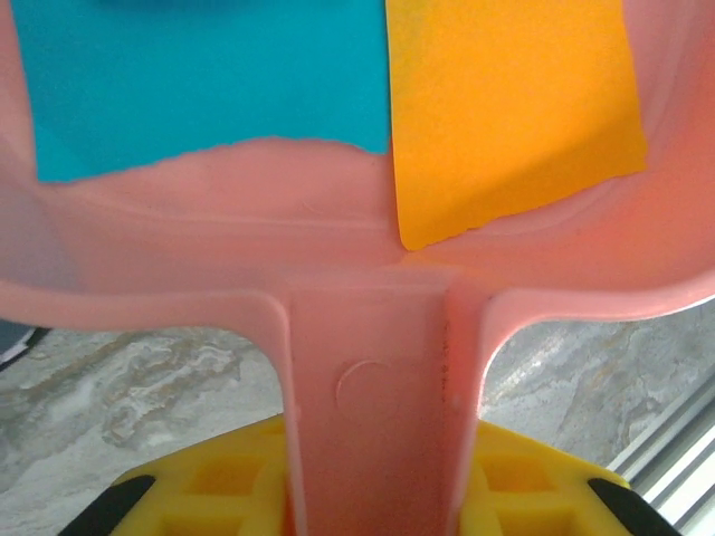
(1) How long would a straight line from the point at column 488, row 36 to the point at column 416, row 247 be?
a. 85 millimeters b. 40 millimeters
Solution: b. 40 millimeters
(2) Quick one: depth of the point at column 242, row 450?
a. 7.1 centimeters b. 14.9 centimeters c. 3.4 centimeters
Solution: a. 7.1 centimeters
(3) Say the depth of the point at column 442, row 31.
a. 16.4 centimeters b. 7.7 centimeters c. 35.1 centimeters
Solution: b. 7.7 centimeters
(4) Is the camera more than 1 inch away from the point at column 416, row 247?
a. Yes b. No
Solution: a. Yes
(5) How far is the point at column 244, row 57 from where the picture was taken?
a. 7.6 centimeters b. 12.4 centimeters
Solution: a. 7.6 centimeters
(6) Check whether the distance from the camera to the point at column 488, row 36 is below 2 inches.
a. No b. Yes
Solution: a. No
